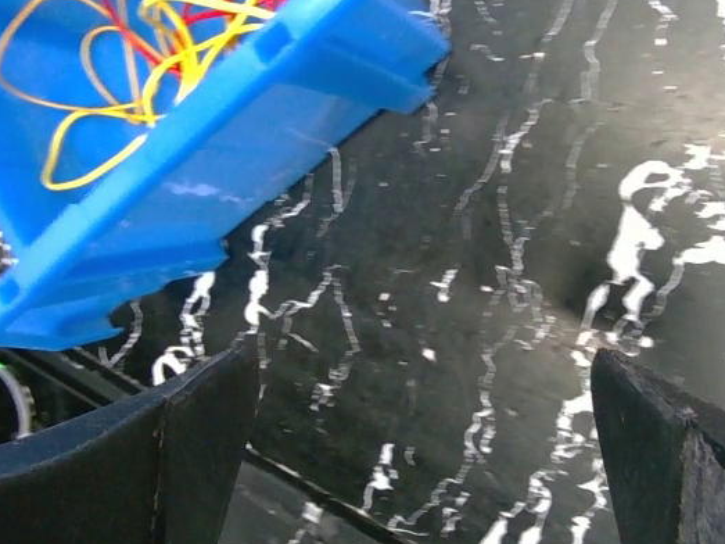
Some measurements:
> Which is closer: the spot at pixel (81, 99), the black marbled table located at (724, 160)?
black marbled table located at (724, 160)
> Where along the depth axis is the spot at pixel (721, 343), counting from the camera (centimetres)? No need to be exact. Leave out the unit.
22
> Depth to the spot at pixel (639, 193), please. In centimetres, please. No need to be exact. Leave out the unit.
23
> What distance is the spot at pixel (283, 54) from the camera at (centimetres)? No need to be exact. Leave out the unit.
17
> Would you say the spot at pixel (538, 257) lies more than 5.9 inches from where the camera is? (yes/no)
Yes
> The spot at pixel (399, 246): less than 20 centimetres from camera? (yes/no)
No
